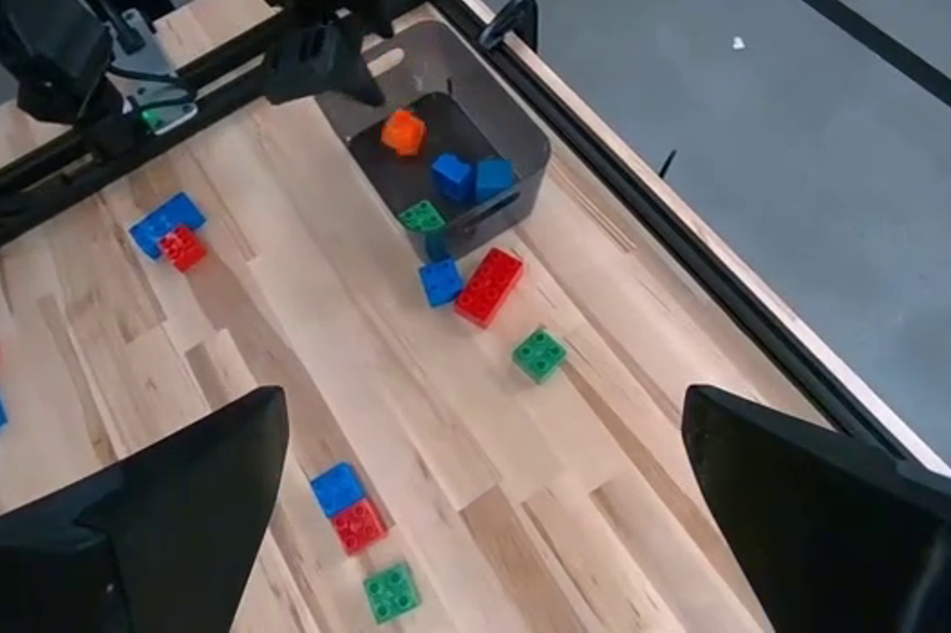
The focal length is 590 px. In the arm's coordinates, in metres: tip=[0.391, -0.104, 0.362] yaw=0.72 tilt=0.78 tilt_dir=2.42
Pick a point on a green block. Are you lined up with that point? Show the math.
Green block: pixel (391, 590)
Spot straight below the gripper: (516, 531)
Offset right in the picture ≈ -0.092 m
Offset up in the picture ≈ -0.041 m
Picture right, in the arm's axes = (cos(yaw), sin(yaw)) = (cos(0.72), sin(0.72)) = (0.752, 0.659)
Picture up, in the arm's axes = (-sin(yaw), cos(yaw)) = (-0.659, 0.752)
Move = offset right * picture right + offset up * picture up = -0.092 * (0.752, 0.659) + (-0.041) * (-0.659, 0.752) = (-0.042, -0.091) m
New position = tip + move = (0.391, -0.104) + (-0.042, -0.091) = (0.349, -0.195) m
Distance to move = sqrt((-0.042)^2 + (-0.091)^2) = 0.100 m
Lined up (within 0.02 m)? 0.100 >= 0.02, so no
